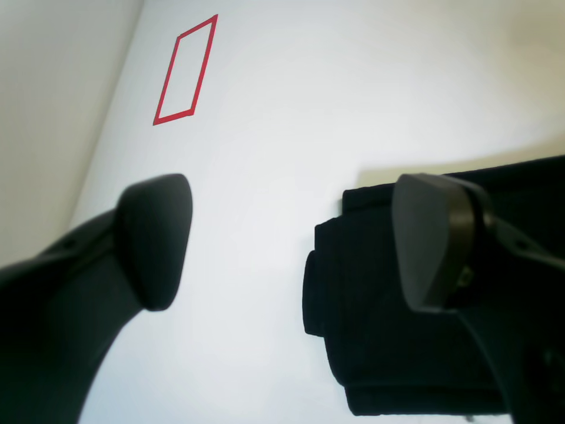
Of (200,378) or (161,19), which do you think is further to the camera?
(161,19)

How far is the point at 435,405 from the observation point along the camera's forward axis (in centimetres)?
16.5

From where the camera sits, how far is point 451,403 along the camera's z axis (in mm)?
161

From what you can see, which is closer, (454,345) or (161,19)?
(454,345)

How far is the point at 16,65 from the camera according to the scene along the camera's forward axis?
0.469 meters

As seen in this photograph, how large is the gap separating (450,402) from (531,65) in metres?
0.204

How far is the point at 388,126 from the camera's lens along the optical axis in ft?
0.777

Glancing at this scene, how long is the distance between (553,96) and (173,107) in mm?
412

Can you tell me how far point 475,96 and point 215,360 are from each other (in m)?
0.277

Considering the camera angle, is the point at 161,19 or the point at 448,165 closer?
the point at 448,165

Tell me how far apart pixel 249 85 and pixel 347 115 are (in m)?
0.142

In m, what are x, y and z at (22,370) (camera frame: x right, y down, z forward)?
(-0.045, 0.027, 0.057)

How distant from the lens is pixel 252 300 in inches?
10.36

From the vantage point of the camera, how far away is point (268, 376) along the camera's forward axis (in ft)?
0.760

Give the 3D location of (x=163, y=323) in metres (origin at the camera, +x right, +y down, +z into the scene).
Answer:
(-0.116, 0.109, 0.320)

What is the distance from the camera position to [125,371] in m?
0.332

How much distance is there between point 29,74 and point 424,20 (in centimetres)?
53.1

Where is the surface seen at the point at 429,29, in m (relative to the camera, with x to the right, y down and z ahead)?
(0.114, -0.141, 0.241)

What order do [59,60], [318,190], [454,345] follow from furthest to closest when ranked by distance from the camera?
[59,60]
[318,190]
[454,345]

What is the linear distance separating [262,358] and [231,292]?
63 mm

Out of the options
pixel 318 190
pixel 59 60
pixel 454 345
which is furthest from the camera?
pixel 59 60

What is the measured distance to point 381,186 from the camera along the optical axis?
0.220 metres

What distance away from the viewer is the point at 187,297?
310 millimetres
